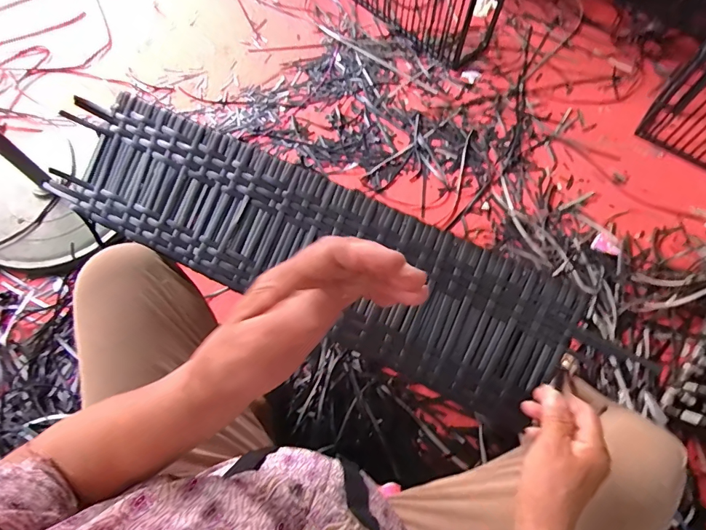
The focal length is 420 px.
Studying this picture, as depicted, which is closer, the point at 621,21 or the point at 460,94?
the point at 460,94

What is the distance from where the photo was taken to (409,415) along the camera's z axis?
919 millimetres

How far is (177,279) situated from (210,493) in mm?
317

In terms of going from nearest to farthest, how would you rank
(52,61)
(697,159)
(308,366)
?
1. (308,366)
2. (697,159)
3. (52,61)

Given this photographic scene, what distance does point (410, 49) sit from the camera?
1467 millimetres

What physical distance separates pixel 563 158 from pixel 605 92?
35.5 cm

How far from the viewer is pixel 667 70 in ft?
4.757

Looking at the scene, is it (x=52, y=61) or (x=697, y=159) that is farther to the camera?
(x=52, y=61)

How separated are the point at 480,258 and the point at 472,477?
10.64 inches

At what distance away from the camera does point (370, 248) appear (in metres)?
0.234

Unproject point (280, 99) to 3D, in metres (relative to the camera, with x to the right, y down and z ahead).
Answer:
(-0.232, -0.531, 1.340)

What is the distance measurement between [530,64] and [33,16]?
1820 mm

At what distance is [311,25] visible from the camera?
1.516m

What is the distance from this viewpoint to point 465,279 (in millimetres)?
509

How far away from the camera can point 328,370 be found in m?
0.911

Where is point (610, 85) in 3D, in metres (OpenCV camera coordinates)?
(0.881, -0.615, 1.430)

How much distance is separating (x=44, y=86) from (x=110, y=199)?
1.141m

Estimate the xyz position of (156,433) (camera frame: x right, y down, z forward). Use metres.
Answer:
(-0.144, 0.123, 0.306)

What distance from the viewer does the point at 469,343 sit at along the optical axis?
0.509m

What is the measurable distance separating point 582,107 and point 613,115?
3.90 inches

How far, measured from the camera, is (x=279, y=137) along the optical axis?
1.267 meters

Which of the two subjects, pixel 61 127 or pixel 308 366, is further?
pixel 61 127

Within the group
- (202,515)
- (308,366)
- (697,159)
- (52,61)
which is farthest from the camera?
(52,61)
